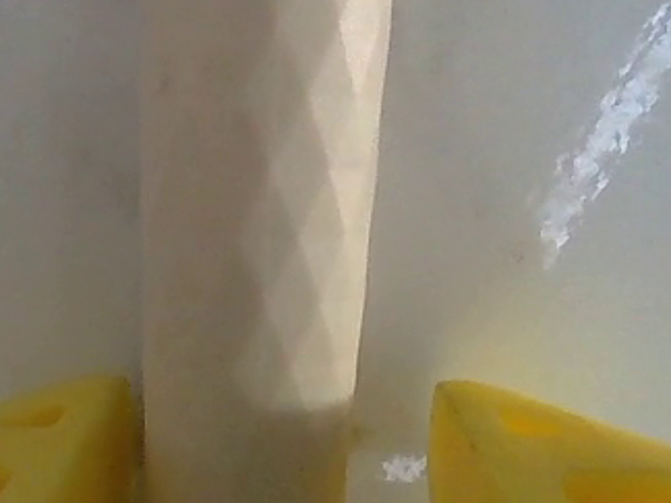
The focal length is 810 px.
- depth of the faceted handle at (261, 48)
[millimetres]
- It's about 63 millimetres away.
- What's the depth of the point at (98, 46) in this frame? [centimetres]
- 7.8 centimetres or so.
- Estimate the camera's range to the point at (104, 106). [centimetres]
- It's 8.0 centimetres away.
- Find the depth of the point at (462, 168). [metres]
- That's 0.087 metres.
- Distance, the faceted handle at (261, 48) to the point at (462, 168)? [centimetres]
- Just about 3.2 centimetres.
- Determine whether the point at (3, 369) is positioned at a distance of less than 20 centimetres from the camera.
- yep
